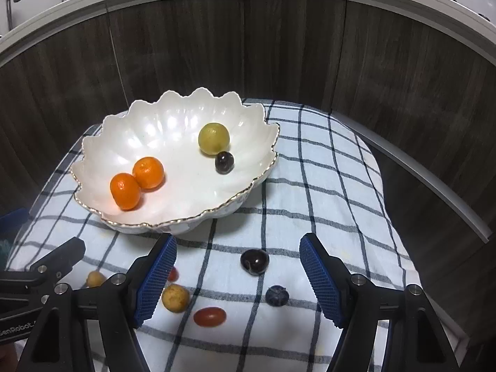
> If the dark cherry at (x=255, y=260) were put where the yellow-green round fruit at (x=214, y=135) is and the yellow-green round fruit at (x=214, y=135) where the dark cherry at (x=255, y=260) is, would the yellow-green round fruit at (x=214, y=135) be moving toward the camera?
yes
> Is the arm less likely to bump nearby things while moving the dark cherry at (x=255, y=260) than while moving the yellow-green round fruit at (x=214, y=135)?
yes
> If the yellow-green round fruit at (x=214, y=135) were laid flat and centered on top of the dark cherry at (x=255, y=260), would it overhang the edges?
yes
